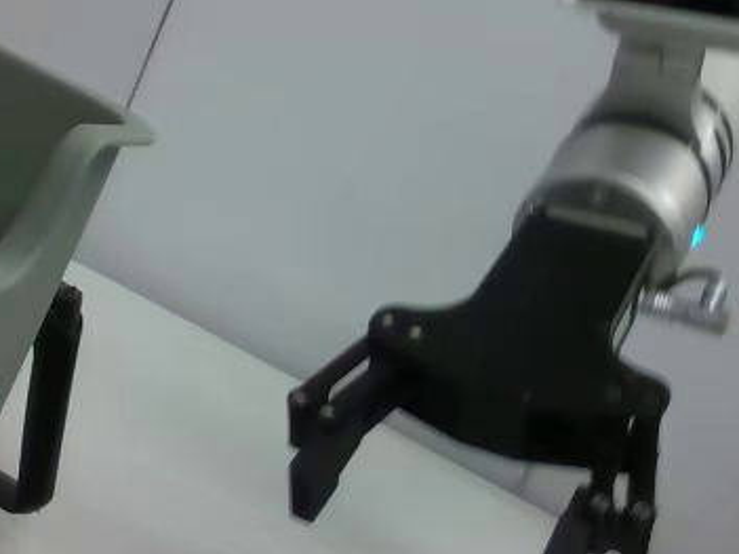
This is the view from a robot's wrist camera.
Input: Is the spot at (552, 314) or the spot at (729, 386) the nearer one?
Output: The spot at (552, 314), by the look of it.
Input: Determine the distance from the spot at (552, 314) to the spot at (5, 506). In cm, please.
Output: Estimated: 22.5 centimeters.
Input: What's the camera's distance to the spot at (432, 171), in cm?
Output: I'd estimate 90.8 centimeters.
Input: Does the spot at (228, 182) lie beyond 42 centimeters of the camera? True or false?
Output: true
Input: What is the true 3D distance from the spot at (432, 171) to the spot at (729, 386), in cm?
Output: Around 24.5 centimeters, point to point.
